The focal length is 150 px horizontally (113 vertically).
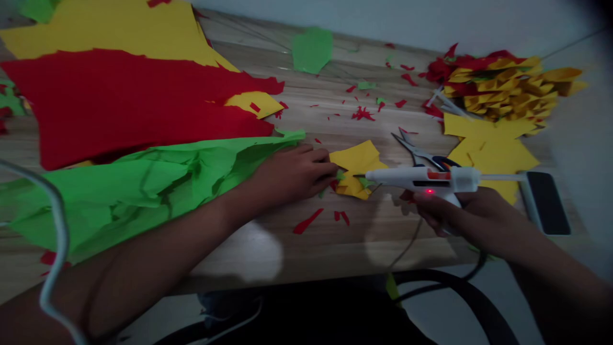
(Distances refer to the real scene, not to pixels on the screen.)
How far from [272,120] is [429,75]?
384mm

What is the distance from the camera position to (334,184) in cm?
23.4

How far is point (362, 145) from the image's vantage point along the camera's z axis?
0.821ft

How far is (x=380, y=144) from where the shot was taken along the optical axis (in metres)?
0.27

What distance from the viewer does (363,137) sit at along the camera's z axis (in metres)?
0.27

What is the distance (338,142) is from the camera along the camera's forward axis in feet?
0.85

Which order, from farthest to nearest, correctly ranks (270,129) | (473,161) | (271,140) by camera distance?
1. (473,161)
2. (270,129)
3. (271,140)

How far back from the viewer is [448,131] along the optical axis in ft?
0.98

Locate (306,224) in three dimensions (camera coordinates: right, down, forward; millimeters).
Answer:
(1, 102, 213)

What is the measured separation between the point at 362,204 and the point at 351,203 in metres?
0.02

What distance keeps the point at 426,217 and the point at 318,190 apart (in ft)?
0.43

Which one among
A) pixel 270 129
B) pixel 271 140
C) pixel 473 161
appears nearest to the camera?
pixel 271 140

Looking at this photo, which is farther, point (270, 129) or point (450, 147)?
point (450, 147)

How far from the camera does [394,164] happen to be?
0.27 meters

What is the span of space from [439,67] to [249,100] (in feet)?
1.33

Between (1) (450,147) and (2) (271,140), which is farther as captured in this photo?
(1) (450,147)

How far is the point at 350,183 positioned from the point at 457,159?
0.24 meters

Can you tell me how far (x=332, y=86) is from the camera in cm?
28.2

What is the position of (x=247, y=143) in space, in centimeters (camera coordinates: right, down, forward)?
(-7.2, -4.4, 18.2)

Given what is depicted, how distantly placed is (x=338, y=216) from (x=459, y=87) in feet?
1.41

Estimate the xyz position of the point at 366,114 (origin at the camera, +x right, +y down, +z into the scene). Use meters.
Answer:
(0.111, -0.138, 0.277)

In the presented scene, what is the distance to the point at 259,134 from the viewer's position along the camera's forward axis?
230mm
